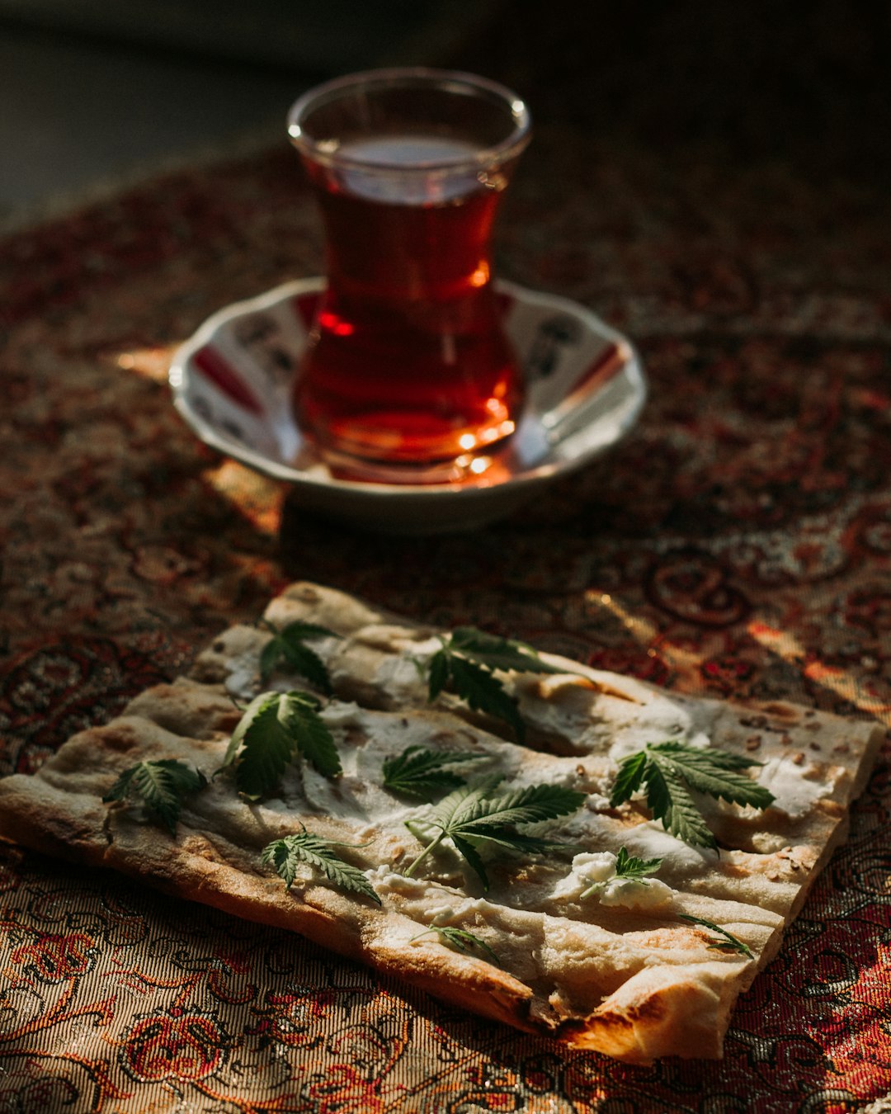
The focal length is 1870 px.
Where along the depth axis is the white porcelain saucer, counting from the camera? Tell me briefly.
Maybe 46.8 centimetres.
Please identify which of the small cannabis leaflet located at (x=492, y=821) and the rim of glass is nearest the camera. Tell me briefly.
the small cannabis leaflet
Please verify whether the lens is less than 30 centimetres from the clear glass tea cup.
no
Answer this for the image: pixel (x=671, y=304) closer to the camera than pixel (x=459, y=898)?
no
